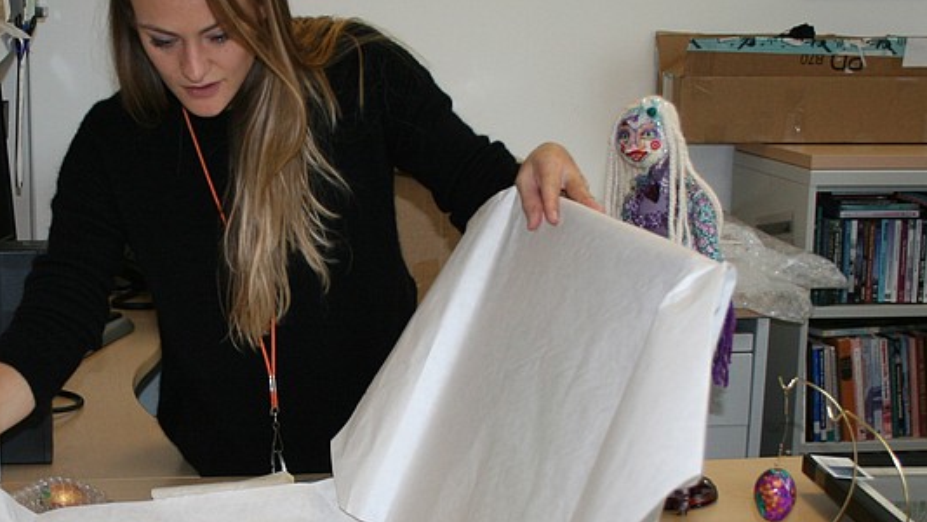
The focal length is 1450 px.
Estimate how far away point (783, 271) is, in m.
3.031
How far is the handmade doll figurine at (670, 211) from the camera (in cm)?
157.9
